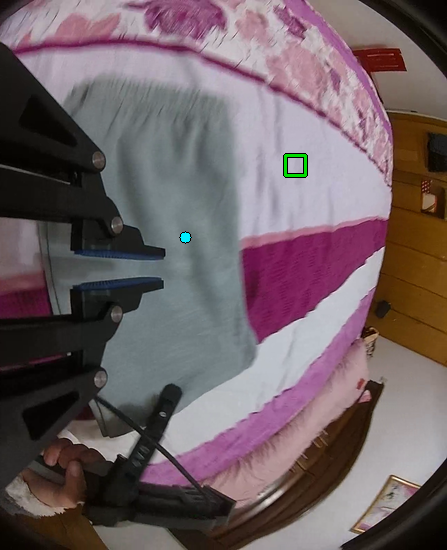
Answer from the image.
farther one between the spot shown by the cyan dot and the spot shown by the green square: the spot shown by the green square
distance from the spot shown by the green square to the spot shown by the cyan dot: 198 millimetres
